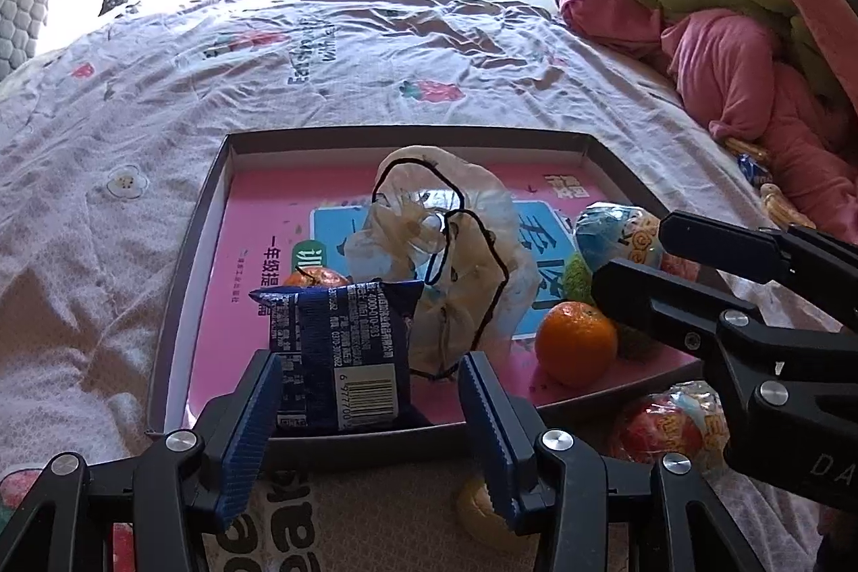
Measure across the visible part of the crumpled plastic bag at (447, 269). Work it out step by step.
Physical size ≈ 8.5 cm
Edge pixels: (358, 230), (530, 306)
Apparent size = √((530 − 358)² + (306 − 230)²) = 188 px
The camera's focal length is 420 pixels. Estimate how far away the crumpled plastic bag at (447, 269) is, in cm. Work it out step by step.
Depth = focal length × physical size ÷ apparent size = 420 × 8.5 ÷ 188 = 19.0 cm
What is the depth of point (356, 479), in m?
0.142
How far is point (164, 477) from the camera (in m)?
0.062
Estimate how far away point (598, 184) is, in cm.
30.4
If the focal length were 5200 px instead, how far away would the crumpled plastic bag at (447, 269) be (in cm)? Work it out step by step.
Depth = focal length × physical size ÷ apparent size = 5200 × 8.5 ÷ 188 = 235.1 cm
